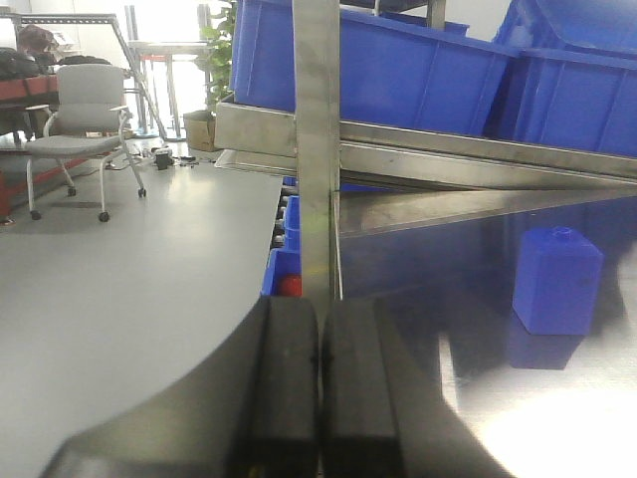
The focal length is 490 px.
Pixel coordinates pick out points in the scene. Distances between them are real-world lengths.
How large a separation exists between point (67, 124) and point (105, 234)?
77.2cm

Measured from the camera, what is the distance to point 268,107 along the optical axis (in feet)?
2.527

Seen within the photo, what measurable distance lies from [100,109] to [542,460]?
2.871 meters

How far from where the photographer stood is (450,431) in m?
0.070

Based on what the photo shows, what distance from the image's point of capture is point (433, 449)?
0.066 metres

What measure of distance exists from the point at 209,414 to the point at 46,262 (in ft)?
7.509

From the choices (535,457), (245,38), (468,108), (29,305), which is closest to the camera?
(535,457)

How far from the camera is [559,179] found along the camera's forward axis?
29.66 inches

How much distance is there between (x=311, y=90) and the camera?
68.2 centimetres

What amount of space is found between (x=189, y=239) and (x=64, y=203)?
99.7 centimetres

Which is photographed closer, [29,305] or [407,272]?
[407,272]

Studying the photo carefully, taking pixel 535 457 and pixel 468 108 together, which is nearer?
pixel 535 457

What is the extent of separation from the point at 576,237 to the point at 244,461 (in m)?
0.363

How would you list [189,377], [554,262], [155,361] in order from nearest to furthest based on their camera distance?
1. [189,377]
2. [554,262]
3. [155,361]

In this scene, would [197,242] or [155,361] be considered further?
[197,242]

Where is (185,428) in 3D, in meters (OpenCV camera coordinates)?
(-0.016, 0.028, 0.066)

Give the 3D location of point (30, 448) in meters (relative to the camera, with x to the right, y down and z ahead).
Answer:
(-0.626, 0.523, 1.127)

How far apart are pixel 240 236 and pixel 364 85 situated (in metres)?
1.581

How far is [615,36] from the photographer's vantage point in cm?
102.2

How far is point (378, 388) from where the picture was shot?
8.0 centimetres

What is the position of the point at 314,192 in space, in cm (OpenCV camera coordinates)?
(1.1, -3.7, 72.8)

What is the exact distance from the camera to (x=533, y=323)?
376mm

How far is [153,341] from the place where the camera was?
1.519m
